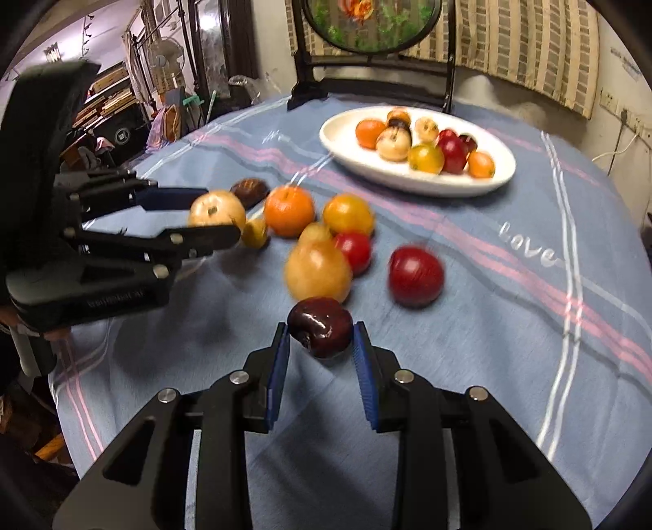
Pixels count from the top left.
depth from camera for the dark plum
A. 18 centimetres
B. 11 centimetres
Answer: B. 11 centimetres
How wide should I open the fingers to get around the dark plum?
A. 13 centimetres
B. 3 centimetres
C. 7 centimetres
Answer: B. 3 centimetres
